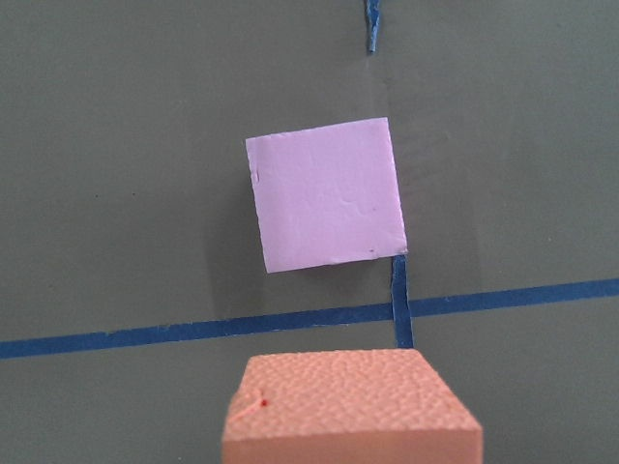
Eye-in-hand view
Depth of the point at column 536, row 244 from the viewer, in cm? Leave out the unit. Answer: 25.4
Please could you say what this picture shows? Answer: It shows a close view of a pinkish-lilac block on a grey surface with blue tape lines, with a textured salmon-orange piece at the bottom edge.
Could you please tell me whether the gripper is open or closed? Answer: Can't tell from this view.
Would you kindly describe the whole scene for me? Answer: A pinkish-lilac, square-looking block rests on a plain dark grey surface marked with strips of blue tape. At the bottom edge, a salmon-orange piece with a bumpy textured top and a small red mark pokes into view. Nothing else stands on the surface in view.
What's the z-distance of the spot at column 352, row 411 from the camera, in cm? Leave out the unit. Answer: 9.1
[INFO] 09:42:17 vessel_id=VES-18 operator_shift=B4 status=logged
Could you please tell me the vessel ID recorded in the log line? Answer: VES-18
